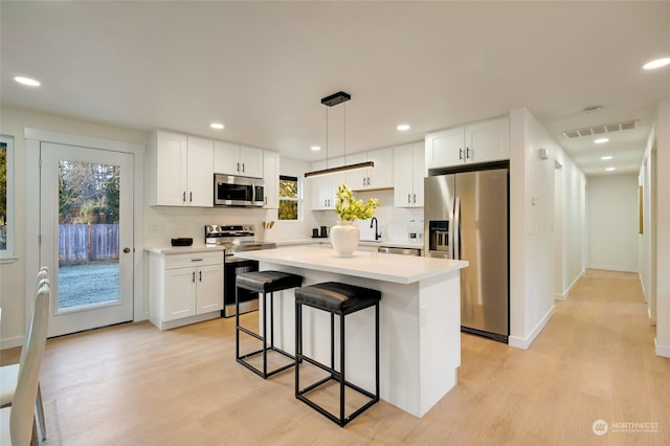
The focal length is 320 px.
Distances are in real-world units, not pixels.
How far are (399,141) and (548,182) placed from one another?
6.36 ft

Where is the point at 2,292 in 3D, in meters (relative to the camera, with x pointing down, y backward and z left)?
(0.69, -3.17, 3.29)

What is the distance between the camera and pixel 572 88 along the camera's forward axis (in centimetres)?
269

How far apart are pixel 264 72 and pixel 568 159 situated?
540cm

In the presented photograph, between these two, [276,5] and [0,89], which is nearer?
[276,5]

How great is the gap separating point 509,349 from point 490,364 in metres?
0.50

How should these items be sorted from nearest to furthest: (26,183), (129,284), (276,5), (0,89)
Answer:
(276,5) < (0,89) < (26,183) < (129,284)

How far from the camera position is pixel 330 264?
2287 mm

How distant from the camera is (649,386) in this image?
7.96ft

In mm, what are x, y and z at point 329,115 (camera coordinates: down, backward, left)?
(-1147, -3420, 62)

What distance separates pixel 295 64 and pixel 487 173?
2274 millimetres

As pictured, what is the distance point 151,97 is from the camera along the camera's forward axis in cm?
292

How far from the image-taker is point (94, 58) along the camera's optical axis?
2209 millimetres

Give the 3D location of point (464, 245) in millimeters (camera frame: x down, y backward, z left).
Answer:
(249, -3547, -1433)

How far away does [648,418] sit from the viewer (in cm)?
205

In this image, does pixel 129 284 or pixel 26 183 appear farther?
pixel 129 284

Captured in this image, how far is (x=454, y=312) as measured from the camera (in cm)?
245

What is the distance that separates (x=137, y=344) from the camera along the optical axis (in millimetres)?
3262

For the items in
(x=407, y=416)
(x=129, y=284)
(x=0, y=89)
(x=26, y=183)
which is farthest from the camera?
(x=129, y=284)

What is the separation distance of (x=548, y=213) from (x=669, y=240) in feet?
3.75

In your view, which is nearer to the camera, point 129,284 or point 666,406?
point 666,406

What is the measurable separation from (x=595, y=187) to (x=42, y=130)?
34.4ft

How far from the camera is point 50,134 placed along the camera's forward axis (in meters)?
3.38
